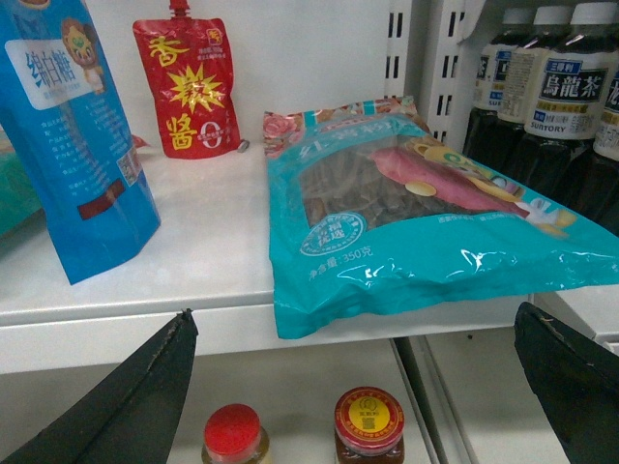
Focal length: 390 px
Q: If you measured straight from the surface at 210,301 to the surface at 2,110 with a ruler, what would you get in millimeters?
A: 145 mm
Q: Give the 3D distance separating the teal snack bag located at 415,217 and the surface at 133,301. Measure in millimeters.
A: 176 mm
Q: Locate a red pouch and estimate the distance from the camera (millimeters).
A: 188,86, 437 mm
